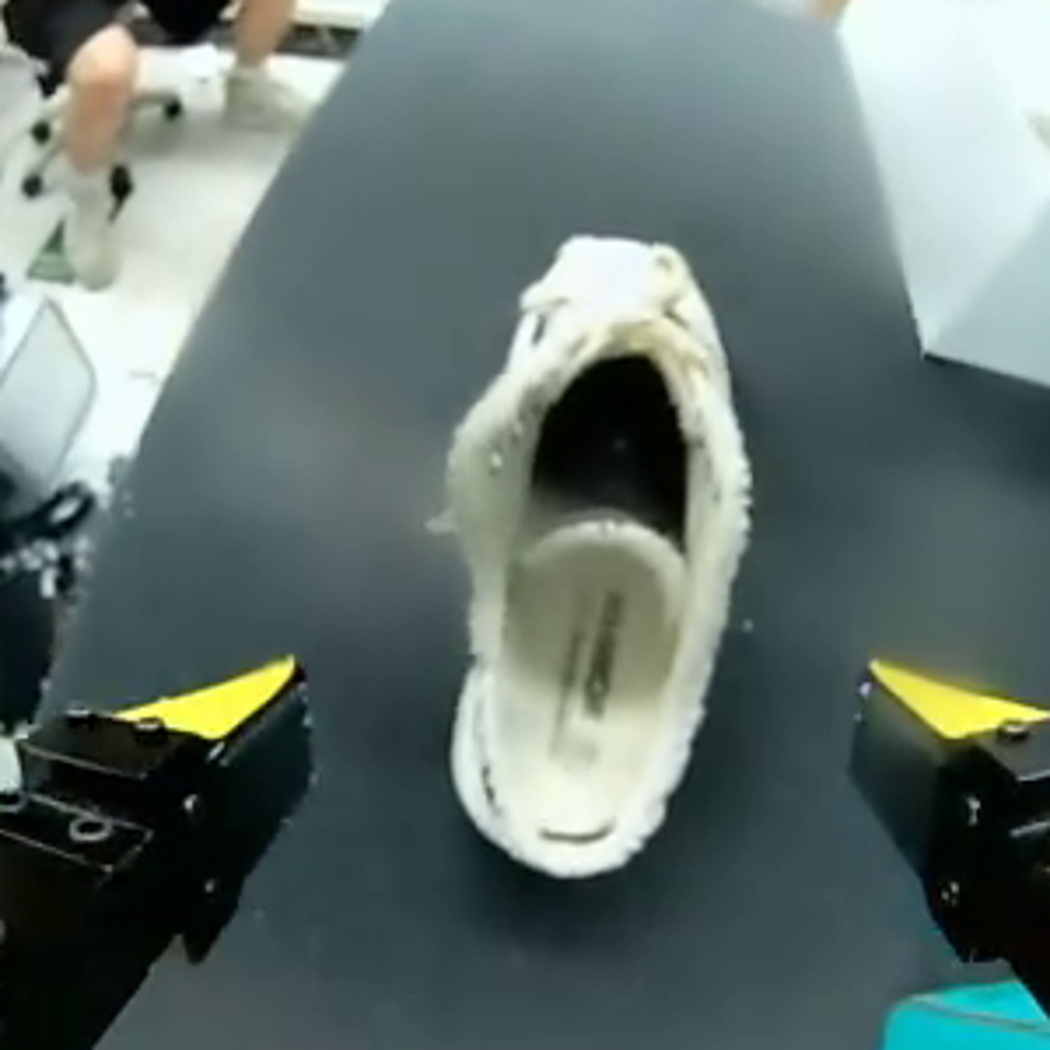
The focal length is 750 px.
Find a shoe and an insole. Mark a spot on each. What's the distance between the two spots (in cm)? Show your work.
Shoe: pixel (600, 481), depth: about 25.2 cm
Insole: pixel (582, 666), depth: about 25.7 cm
Offset in the image plane: about 6.8 cm
Depth offset = 25.7 - 25.2 = 0.5 cm
Straight-line distance = sqrt(offset in the image plane^2 + depth offset^2) = sqrt(6.8^2 + 0.5^2) = 6.8 cm
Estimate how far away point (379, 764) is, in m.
0.24
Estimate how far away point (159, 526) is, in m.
0.27
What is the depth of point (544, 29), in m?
0.51
